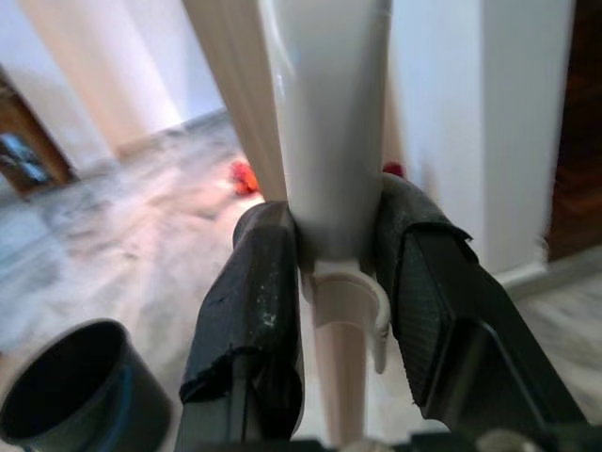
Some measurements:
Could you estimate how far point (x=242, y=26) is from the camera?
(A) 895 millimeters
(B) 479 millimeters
(A)

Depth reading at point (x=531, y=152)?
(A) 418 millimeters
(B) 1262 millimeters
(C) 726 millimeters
(C)

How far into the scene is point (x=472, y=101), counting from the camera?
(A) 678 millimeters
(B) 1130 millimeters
(A)

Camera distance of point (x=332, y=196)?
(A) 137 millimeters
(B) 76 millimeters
(B)

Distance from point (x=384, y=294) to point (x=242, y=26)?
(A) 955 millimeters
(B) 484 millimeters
(A)

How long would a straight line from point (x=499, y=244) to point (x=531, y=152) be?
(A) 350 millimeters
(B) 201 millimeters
(B)

